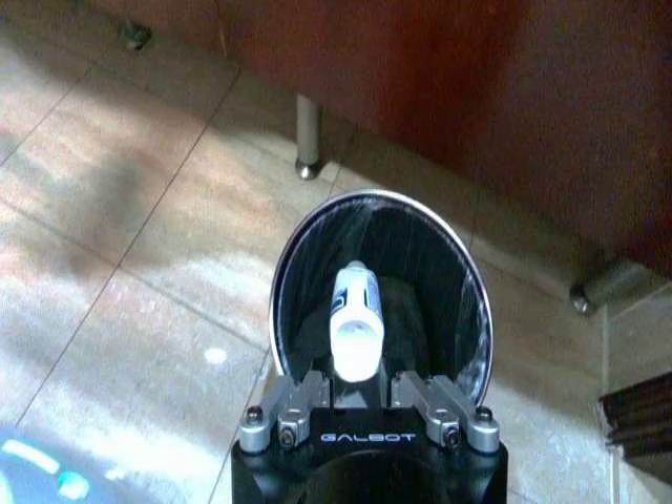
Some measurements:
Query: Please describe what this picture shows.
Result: A robotic gripper is positioned with a white and blue container above an open, dark-lined bin on a tiled floor, beside reddish-brown furniture with metallic legs.
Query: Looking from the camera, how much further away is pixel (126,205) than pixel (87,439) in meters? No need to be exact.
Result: It's 0.16 meters farther away.
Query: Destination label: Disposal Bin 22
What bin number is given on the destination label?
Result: The destination label gives bin number 22.
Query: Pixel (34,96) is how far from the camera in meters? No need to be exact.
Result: Looks like 0.75 meters.
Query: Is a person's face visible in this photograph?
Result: No
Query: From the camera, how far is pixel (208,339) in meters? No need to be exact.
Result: Looks like 0.59 meters.
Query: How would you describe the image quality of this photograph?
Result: Somewhat grainy and soft
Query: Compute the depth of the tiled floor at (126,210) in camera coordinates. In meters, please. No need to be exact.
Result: 0.67 meters from the camera.
